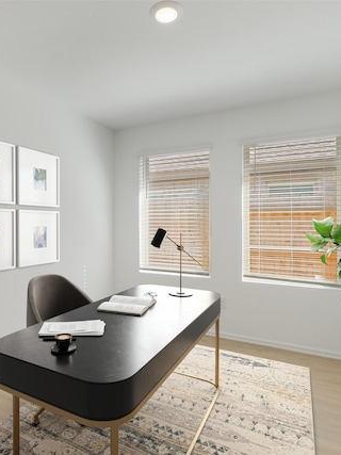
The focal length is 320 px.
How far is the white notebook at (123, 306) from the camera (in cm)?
201.6
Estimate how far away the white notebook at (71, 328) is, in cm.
159.5
